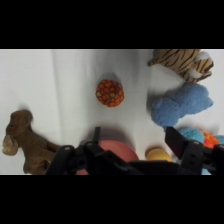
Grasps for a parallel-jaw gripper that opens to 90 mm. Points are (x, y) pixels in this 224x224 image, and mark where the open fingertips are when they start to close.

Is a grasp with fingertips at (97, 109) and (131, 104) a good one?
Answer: No

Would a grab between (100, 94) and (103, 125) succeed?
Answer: No

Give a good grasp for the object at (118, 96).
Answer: [[92, 96], [127, 90]]

